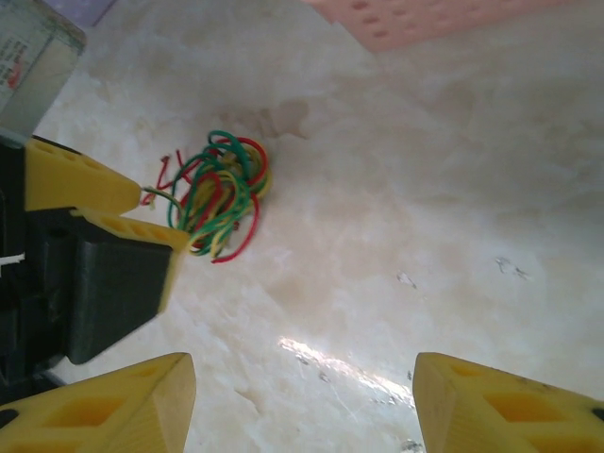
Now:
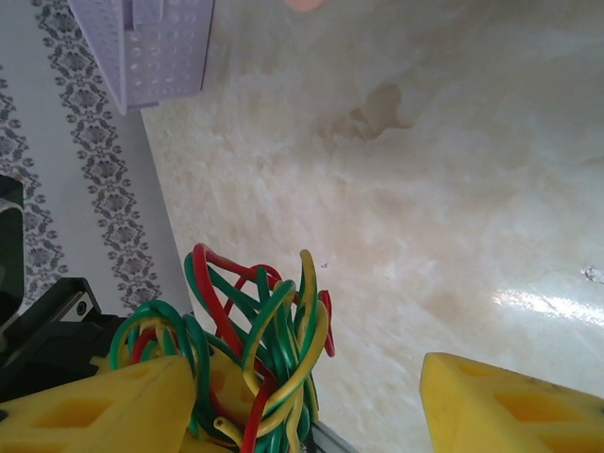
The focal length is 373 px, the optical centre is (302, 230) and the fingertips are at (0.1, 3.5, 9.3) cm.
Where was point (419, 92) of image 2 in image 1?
[324, 115]
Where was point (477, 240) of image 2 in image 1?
[330, 240]
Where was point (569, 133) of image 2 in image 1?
[415, 178]
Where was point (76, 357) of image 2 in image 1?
out of view
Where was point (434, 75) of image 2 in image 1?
[339, 107]
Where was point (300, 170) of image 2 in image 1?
[187, 145]
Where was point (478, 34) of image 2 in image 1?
[378, 92]
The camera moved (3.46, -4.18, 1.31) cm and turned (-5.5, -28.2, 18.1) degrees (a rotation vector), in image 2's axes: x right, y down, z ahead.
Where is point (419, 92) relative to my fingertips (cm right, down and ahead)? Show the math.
In image 1: (324, 115)
Lens distortion: small
With the camera's turn undone = (324, 115) rotated by (5.5, 28.2, -18.1) degrees = (478, 21)
Shift in y = 21 - 92 = -71 px
Pixels from centre = 21 - 230 = -209 px
Depth = (focal length * move down - pixels from centre * move ahead) / shift = (373 * (-4.18) - (-209) * 1.31) / (-71) = (-1559.14 - (-273.79)) / (-71) = -1285.35 / (-71) = 18.1 cm
Right of the camera = (x - centre x) * depth / focal length = (419 - 302) * 18.1 / 373 = 5.7 cm
Down from the camera = (y - centre y) * depth / focal length = (92 - 230) * 18.1 / 373 = -6.7 cm
From the fingertips = (right, down, depth) - fingertips = (5.7, -6.7, 18.1) - (0.1, 3.5, 9.3) = (5.6, -10.2, 8.8) cm
Between the fingers? no
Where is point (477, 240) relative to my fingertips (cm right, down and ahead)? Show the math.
In image 1: (330, 240)
Lens distortion: small
With the camera's turn undone = (330, 240) rotated by (5.5, 28.2, -18.1) degrees = (532, 159)
Shift in y = 159 - 240 = -81 px
Pixels from centre = 159 - 230 = -71 px
Depth = (focal length * move down - pixels from centre * move ahead) / shift = (373 * (-4.18) - (-71) * 1.31) / (-81) = (-1559.14 - (-93.01)) / (-81) = -1466.13 / (-81) = 18.1 cm
Right of the camera = (x - centre x) * depth / focal length = (477 - 302) * 18.1 / 373 = 8.5 cm
Down from the camera = (y - centre y) * depth / focal length = (240 - 230) * 18.1 / 373 = 0.5 cm
From the fingertips = (right, down, depth) - fingertips = (8.5, 0.5, 18.1) - (0.1, 3.5, 9.3) = (8.4, -3.0, 8.8) cm
Between the fingers? no
